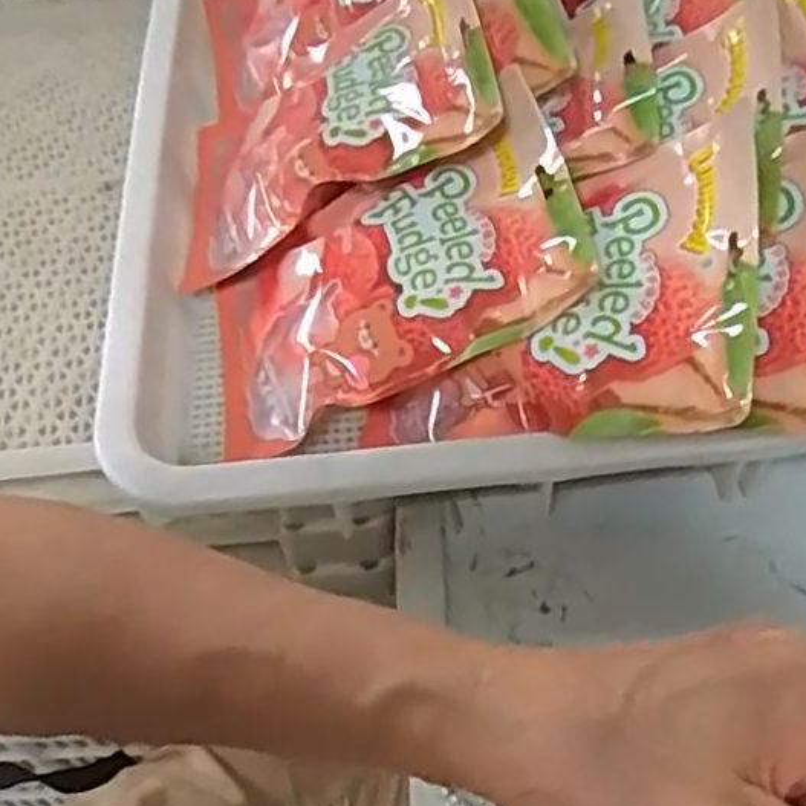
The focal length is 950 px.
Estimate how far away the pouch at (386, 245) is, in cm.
49.1
